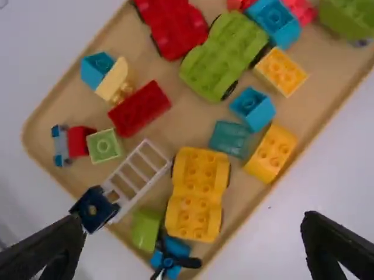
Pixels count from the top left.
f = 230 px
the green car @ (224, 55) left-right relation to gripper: right
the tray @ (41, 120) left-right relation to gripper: left
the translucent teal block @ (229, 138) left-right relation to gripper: right
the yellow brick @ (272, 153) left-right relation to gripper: right
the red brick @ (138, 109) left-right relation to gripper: left
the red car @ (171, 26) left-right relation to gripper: left
